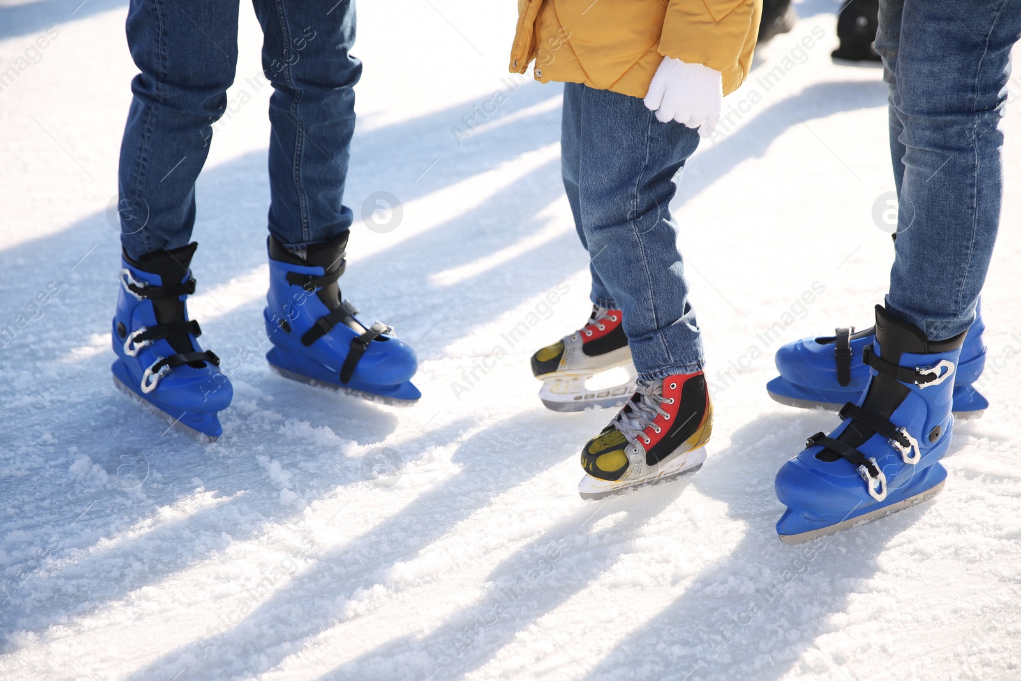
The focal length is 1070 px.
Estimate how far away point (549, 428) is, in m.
1.79
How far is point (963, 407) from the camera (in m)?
1.71
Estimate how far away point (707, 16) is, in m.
1.34
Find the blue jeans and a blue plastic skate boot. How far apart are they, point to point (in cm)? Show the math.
Blue jeans: at (632, 221), depth ≈ 151.0 cm
Blue plastic skate boot: at (876, 438), depth ≈ 151.9 cm
Offset across the image ≈ 46.1 cm
Depth offset = 151.9 − 151.0 = 0.9 cm
Straight-line distance = √(offset across the image² + depth offset²) = √(46.1² + 0.9²) = 46.1 cm
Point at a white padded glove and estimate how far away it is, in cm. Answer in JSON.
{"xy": [686, 95], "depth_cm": 137.8}
